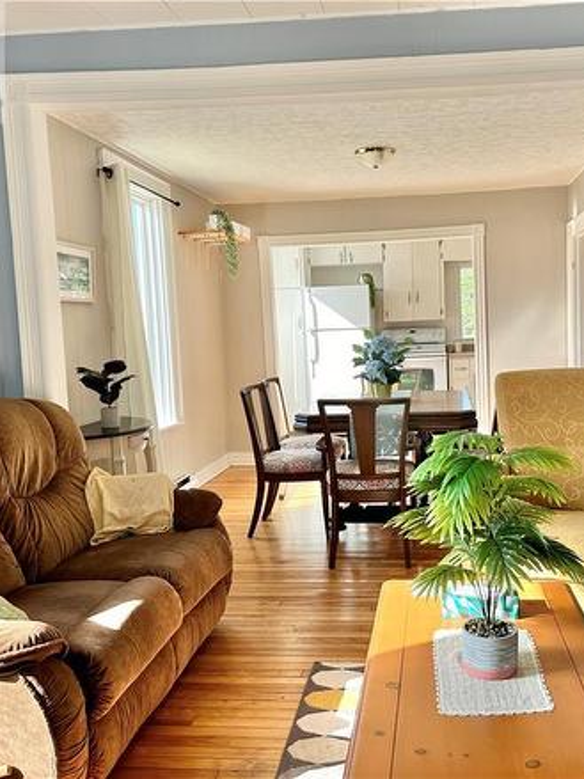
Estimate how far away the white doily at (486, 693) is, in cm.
170.9
